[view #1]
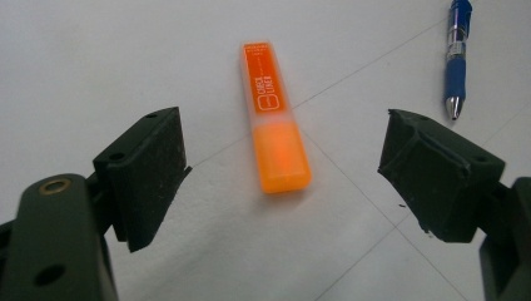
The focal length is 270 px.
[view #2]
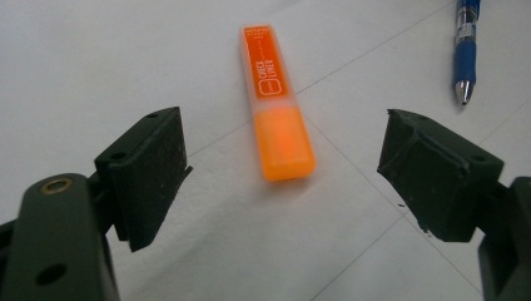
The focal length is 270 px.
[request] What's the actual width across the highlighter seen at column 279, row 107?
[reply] Approximately 23 millimetres
